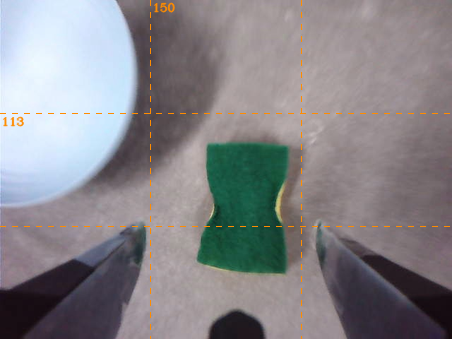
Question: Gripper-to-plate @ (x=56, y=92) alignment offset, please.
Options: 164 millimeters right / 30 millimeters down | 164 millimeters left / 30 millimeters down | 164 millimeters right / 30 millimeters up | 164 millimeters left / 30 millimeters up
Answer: 164 millimeters left / 30 millimeters up

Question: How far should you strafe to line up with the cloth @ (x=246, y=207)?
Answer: 12 millimeters right

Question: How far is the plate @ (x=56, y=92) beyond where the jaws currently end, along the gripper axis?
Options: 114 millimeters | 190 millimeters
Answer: 190 millimeters

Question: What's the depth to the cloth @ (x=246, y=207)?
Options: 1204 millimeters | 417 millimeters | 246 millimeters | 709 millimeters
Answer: 246 millimeters

